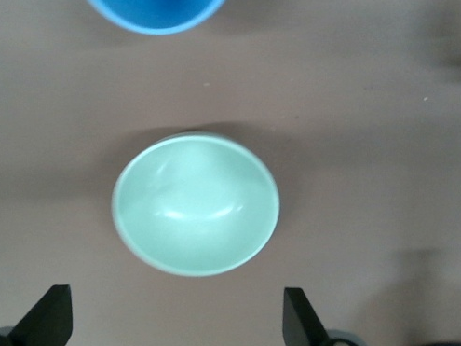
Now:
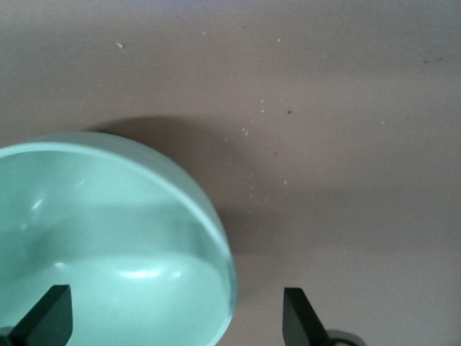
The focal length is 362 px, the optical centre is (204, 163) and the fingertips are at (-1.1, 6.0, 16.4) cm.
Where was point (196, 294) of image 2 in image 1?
[252, 216]
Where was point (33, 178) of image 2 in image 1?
[159, 155]
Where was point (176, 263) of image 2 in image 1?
[238, 201]
